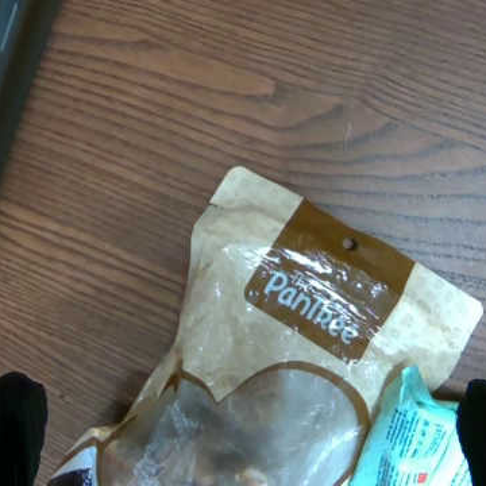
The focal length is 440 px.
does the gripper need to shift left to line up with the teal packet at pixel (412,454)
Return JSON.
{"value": false}
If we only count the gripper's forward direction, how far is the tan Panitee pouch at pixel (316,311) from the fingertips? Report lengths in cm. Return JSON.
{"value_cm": 11}
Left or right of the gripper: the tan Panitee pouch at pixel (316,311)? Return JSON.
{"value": "right"}
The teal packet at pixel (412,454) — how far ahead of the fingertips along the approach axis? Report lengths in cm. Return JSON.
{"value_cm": 7}
